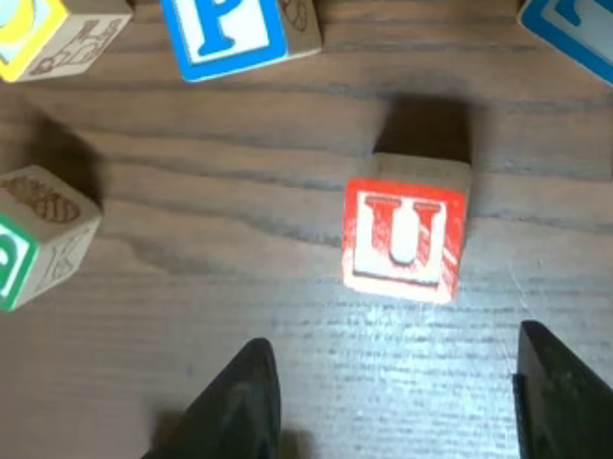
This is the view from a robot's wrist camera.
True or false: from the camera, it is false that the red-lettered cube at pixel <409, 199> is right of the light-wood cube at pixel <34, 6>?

false

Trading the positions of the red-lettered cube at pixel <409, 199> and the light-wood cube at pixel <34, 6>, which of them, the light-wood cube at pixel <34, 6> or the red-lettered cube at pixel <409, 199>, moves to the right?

the light-wood cube

